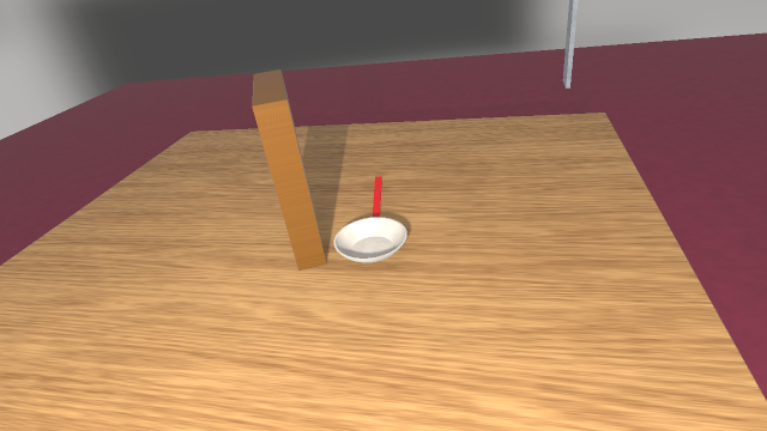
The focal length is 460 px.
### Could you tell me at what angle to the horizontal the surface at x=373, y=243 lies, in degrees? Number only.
0

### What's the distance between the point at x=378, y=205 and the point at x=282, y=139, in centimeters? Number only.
25.7

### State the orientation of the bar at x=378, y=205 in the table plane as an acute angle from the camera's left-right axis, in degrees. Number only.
89

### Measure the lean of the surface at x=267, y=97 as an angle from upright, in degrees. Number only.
89

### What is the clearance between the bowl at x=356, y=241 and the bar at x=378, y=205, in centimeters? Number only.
2.7

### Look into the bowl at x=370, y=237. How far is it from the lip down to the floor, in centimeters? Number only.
2.0

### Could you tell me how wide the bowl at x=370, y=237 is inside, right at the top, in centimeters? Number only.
9.9

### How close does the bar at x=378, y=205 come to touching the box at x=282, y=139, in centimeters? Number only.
8.2

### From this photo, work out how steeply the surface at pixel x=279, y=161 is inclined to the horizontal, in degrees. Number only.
90

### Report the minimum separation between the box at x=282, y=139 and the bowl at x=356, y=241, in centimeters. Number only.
1.6

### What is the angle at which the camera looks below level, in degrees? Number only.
31

